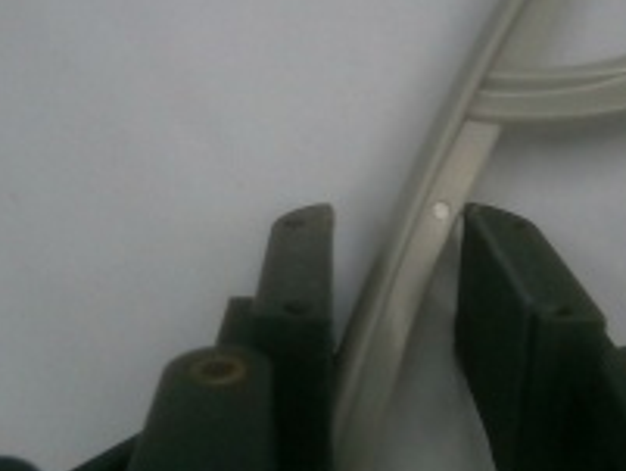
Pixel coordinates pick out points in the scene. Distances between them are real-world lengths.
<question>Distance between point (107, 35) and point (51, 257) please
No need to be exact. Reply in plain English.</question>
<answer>Between point (107, 35) and point (51, 257), the distance is 4 centimeters.</answer>
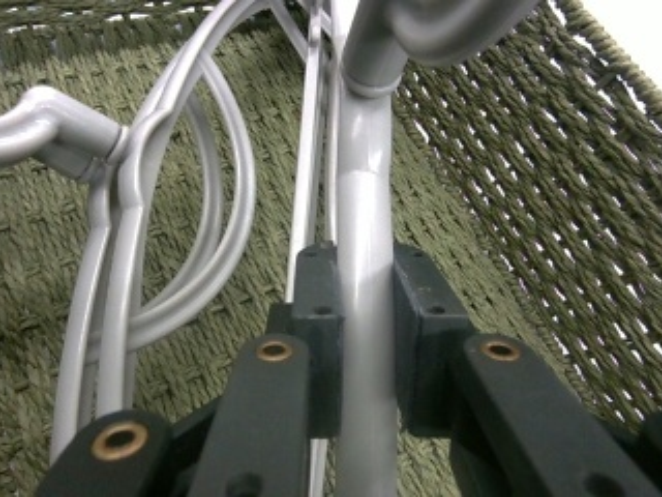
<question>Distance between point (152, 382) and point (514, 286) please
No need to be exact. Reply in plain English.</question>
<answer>Between point (152, 382) and point (514, 286), the distance is 19 centimeters.</answer>
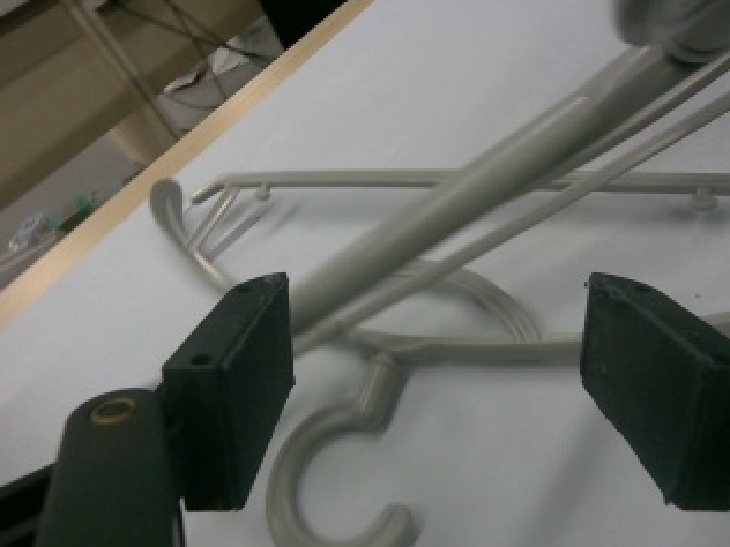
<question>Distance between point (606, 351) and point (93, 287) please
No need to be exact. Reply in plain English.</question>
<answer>Between point (606, 351) and point (93, 287), the distance is 34 centimeters.</answer>
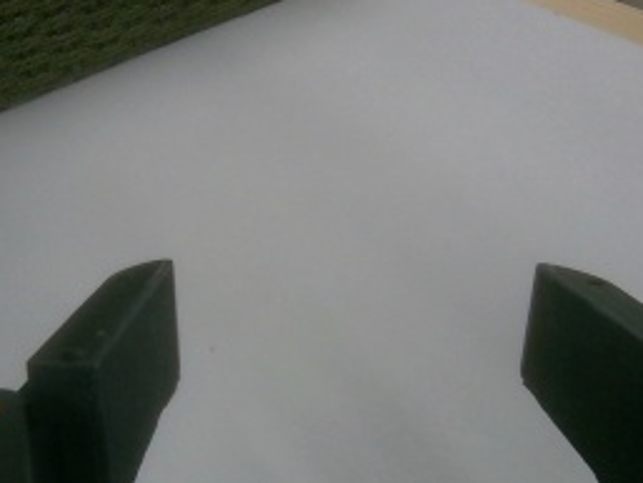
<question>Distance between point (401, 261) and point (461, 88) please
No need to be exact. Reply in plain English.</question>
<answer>Between point (401, 261) and point (461, 88), the distance is 16 centimeters.</answer>
